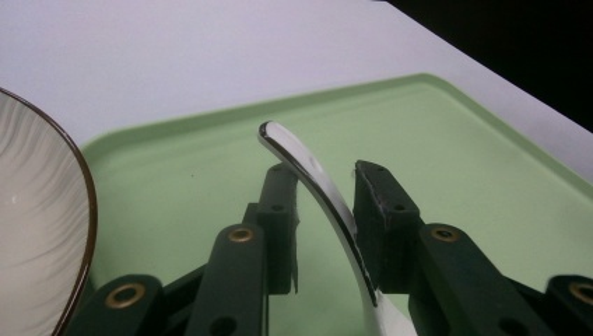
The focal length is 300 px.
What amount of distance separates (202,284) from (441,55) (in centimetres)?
51.1

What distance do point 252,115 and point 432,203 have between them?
0.136 m

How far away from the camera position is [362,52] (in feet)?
1.181

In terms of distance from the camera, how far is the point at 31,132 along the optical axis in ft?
0.386

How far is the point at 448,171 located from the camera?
0.241m

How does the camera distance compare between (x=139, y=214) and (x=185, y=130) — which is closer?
(x=139, y=214)

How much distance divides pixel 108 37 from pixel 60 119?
9.3 centimetres

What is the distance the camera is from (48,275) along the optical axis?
3.78 inches

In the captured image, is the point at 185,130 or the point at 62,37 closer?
the point at 185,130

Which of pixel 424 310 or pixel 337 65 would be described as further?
pixel 337 65

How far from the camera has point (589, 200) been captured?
0.281m

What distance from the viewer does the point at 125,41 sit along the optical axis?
22.0cm

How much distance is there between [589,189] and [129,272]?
380 mm

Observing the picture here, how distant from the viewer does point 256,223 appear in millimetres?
76

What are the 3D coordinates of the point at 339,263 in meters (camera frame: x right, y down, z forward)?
(0.022, 0.047, 0.149)

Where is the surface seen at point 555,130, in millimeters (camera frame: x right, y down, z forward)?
(346, -49, 398)

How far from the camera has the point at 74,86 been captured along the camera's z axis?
0.174 metres

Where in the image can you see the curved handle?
(315,184)
